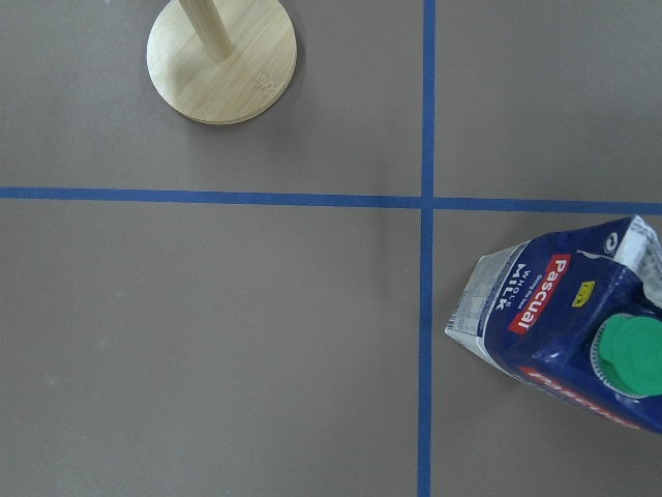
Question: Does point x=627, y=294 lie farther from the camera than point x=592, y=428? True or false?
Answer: false

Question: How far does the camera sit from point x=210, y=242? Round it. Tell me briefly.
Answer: Depth: 40cm.

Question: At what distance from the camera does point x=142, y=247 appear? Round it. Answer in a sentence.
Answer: The depth is 40cm.

